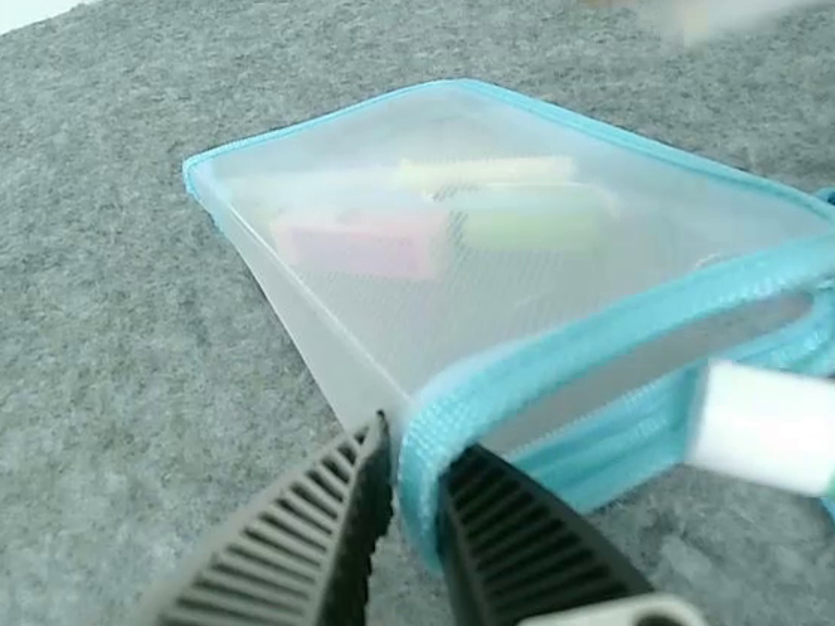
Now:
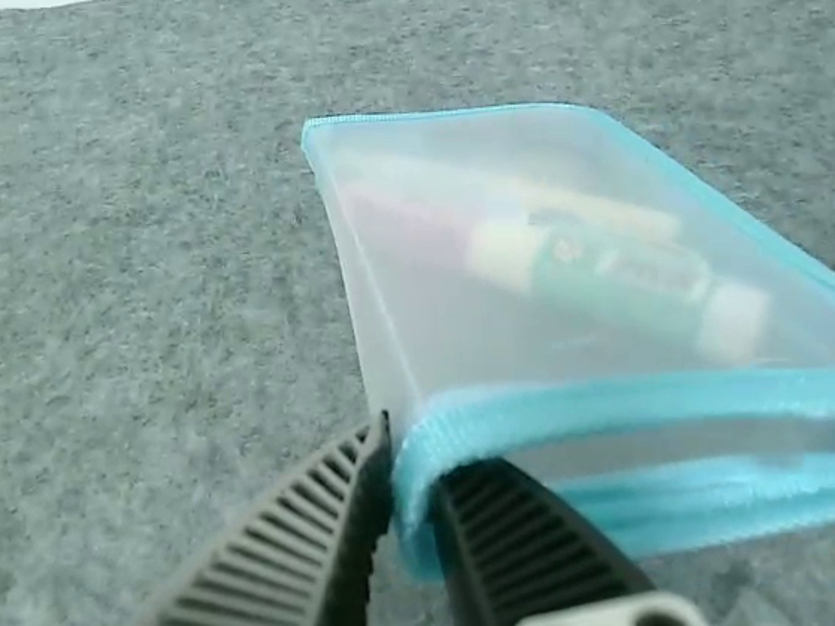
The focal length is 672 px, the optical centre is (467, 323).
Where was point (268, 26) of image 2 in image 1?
[149, 48]
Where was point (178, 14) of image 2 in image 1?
[56, 48]
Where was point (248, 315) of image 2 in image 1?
[157, 345]
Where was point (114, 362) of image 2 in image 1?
[24, 413]
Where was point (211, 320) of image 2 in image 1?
[120, 356]
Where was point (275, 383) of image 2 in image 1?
[191, 409]
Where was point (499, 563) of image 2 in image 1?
on the gripper
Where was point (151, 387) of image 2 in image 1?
[65, 433]
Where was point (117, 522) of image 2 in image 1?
[43, 574]
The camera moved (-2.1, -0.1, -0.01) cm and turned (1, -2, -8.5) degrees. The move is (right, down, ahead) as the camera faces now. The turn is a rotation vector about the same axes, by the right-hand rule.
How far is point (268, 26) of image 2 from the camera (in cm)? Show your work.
In image 1: (149, 48)
Lens distortion: small
With the camera's turn undone = (149, 48) rotated by (-1, 2, 8.5) degrees = (221, 24)
Shift in x = 221 - 268 = -47 px
Pixels from centre = 221 - 467 = -246 px
Depth = (focal length × move right - pixels from centre × move ahead) / shift = (672 × (-2.1) - (-246) × (-0.01)) / (-47) = (-1411.2 - 2.46) / (-47) = -1413.66 / (-47) = 30.1 cm
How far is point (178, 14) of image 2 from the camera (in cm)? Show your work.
In image 1: (56, 48)
Lens distortion: small
With the camera's turn undone = (56, 48) rotated by (-1, 2, 8.5) degrees = (133, 12)
Shift in x = 133 - 178 = -45 px
Pixels from centre = 133 - 467 = -334 px
Depth = (focal length × move right - pixels from centre × move ahead) / shift = (672 × (-2.1) - (-334) × (-0.01)) / (-45) = (-1411.2 - 3.34) / (-45) = -1414.54 / (-45) = 31.4 cm
